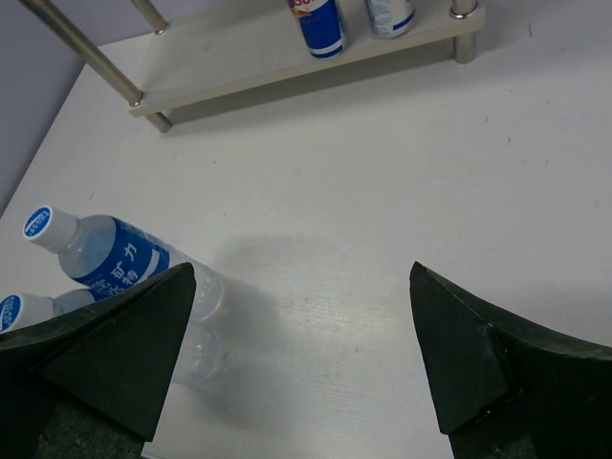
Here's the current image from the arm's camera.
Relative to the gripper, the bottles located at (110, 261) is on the left.
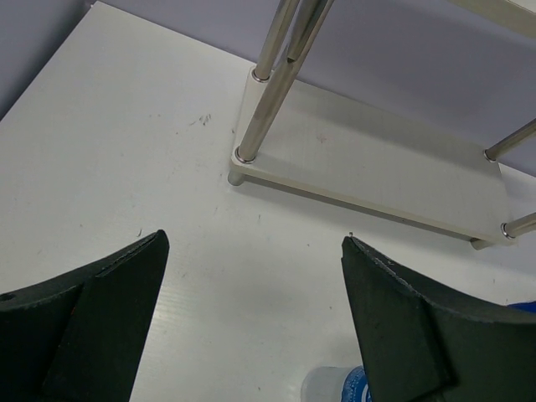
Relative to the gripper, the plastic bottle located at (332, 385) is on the right.
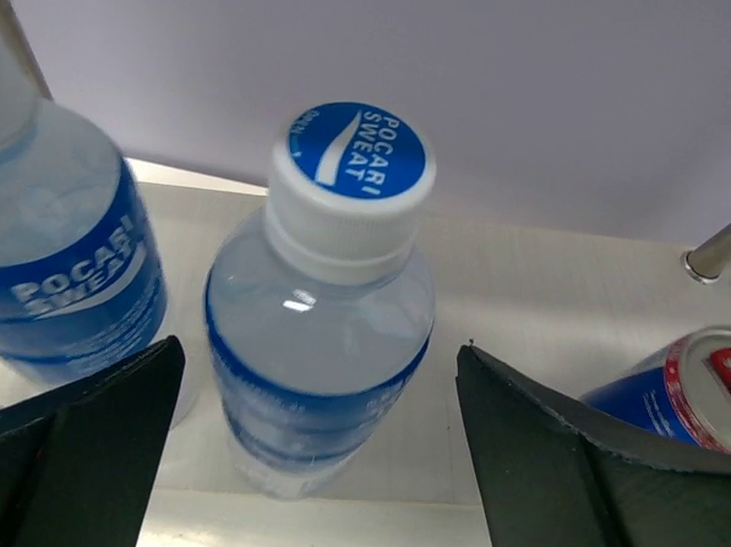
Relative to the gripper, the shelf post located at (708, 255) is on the right.
